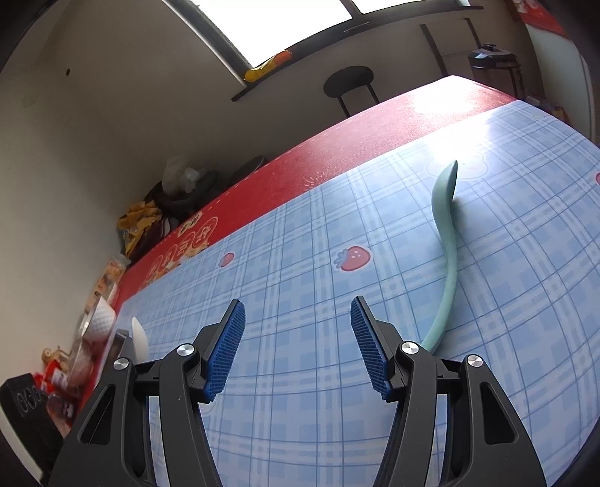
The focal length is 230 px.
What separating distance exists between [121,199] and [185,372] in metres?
1.38

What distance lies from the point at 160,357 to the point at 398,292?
294mm

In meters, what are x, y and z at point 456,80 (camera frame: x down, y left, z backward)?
(-0.322, -0.305, -0.270)

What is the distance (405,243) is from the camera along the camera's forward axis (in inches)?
6.18

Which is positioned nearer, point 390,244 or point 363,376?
point 363,376

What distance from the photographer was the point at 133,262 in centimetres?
82.1

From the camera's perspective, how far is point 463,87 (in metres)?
0.24

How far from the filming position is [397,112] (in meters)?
0.30

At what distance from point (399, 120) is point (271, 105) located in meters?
0.90

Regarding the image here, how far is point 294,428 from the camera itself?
0.11m

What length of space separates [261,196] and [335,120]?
0.88 metres

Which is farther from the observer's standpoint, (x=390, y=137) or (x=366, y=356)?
(x=390, y=137)

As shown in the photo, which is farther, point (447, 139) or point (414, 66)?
point (414, 66)

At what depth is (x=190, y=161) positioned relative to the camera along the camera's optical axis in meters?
1.06

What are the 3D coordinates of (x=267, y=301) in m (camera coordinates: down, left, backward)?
(0.047, 0.026, -0.204)

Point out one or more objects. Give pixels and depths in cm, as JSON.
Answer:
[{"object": "mint green spoon", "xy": [446, 240], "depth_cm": 13.2}]

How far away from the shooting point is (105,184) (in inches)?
36.59

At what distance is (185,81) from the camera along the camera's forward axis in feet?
2.79
